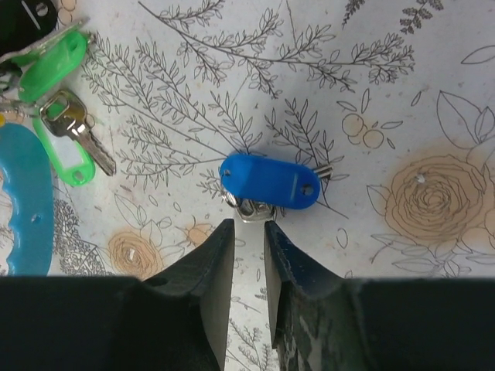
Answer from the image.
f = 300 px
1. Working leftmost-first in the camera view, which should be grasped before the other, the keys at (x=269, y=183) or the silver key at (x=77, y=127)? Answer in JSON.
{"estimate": "the silver key"}
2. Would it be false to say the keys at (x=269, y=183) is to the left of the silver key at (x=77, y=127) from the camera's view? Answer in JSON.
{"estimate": "yes"}
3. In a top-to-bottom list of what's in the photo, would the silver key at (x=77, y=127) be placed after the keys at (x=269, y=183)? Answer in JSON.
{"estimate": "no"}
